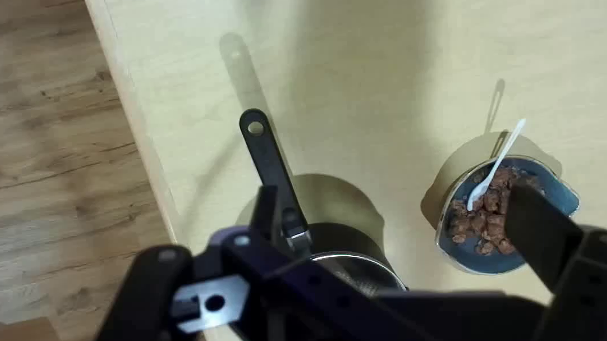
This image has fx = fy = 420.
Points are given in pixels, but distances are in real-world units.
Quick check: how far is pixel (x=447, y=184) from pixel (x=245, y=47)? ~0.334m.
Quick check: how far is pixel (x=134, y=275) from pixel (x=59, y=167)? ~1.539m.
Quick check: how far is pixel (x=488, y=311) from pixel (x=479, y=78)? ~0.520m.
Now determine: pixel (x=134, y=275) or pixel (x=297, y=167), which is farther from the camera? Pixel (x=297, y=167).
